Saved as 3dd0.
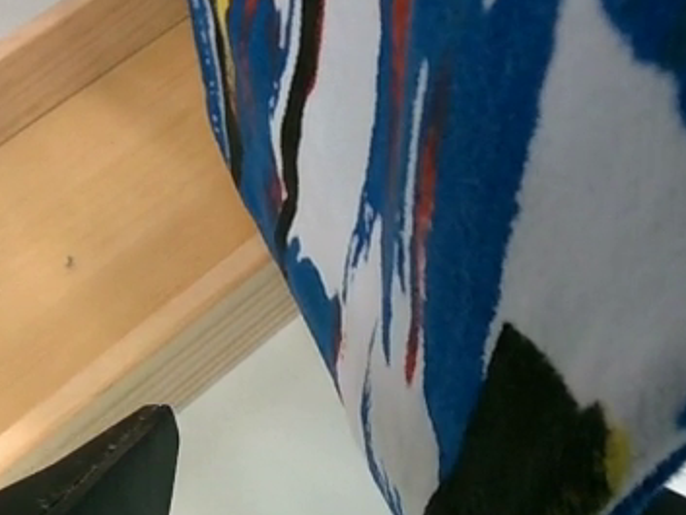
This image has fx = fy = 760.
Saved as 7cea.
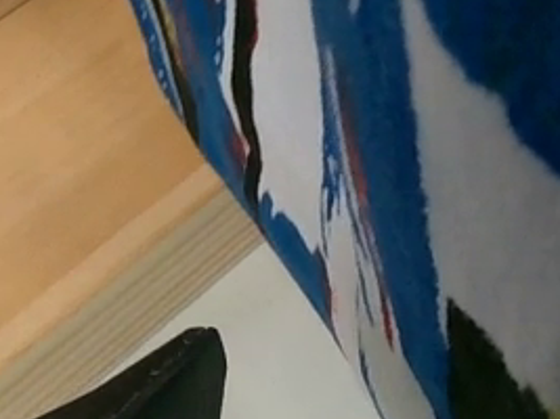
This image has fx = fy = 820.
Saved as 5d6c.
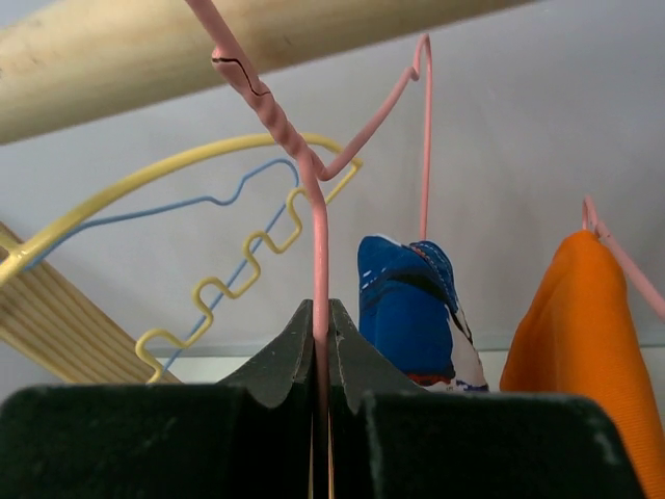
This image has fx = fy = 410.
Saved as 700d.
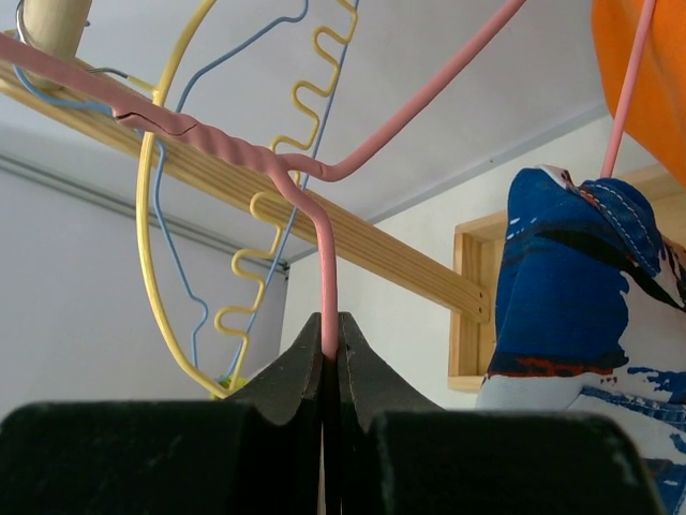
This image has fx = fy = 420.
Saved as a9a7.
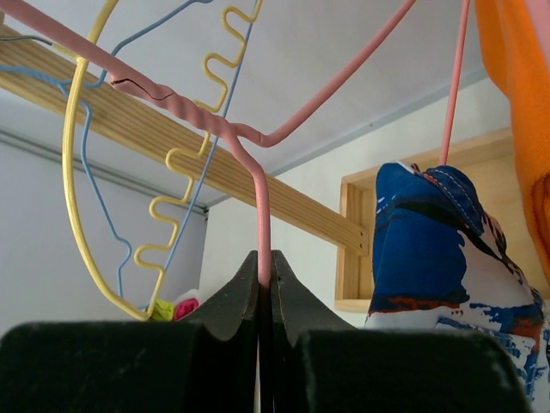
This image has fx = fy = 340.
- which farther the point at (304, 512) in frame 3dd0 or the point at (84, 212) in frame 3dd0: the point at (84, 212) in frame 3dd0
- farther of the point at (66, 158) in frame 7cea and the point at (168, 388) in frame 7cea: the point at (66, 158) in frame 7cea
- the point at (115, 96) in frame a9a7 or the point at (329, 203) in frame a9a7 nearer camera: the point at (115, 96) in frame a9a7
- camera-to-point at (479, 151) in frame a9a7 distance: 46 cm
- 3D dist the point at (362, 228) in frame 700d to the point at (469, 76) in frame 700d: 28 cm
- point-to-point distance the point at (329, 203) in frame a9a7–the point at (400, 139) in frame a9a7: 18 cm
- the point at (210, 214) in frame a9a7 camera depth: 103 cm
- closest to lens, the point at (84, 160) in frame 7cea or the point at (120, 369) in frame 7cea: the point at (120, 369) in frame 7cea
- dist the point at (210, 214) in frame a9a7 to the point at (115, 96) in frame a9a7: 73 cm
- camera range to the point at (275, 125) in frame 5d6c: 10 cm
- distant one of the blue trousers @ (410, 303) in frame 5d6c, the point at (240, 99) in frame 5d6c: the point at (240, 99) in frame 5d6c
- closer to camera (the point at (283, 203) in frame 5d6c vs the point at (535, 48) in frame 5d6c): the point at (535, 48) in frame 5d6c
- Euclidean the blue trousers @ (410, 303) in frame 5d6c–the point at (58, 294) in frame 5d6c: 22 cm
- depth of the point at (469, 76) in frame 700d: 56 cm
